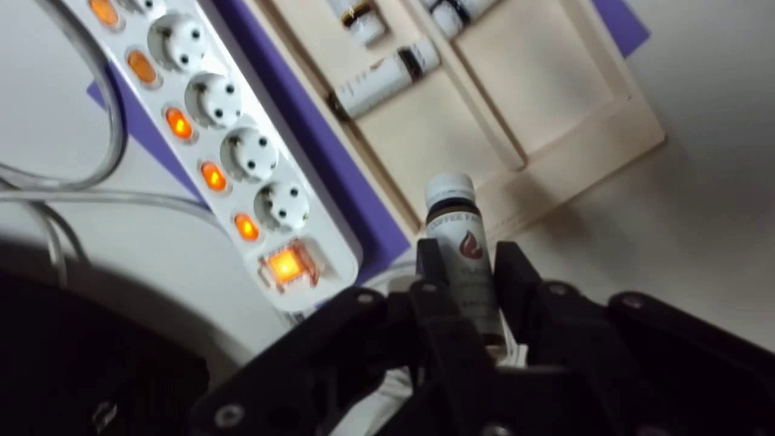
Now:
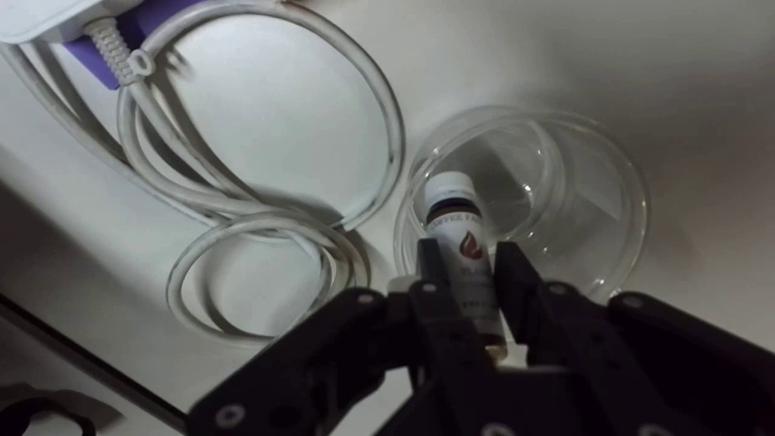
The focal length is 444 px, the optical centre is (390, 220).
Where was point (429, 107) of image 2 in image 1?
hidden
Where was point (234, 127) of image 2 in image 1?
hidden
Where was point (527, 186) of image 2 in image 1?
hidden
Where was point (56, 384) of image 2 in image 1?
out of view
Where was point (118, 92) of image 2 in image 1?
hidden
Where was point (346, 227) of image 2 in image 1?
hidden
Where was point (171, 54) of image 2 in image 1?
hidden
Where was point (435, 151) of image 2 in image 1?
hidden
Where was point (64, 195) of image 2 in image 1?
hidden
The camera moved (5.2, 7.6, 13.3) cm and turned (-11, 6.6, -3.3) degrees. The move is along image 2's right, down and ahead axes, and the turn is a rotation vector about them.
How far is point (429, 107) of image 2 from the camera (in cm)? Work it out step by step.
Match in image 1: hidden, so can't triangulate
Estimated depth ≈ 25.1 cm
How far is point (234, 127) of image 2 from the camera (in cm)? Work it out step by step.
Match in image 1: hidden, so can't triangulate
Estimated depth ≈ 24.8 cm
